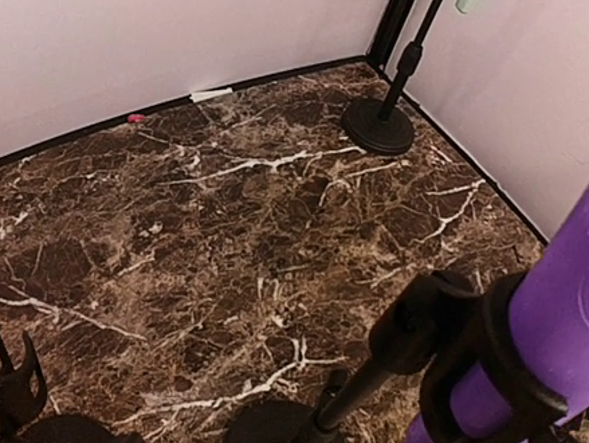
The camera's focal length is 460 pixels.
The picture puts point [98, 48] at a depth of 19.4 in.
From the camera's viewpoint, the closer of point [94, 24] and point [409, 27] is point [94, 24].
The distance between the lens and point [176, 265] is 18.3 in.
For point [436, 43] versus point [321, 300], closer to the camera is point [321, 300].
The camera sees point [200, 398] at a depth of 15.3 in.
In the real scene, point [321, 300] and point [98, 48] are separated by 15.3 in, point to point.
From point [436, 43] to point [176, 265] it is 21.9 in.
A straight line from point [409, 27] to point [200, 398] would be 26.7 in long.
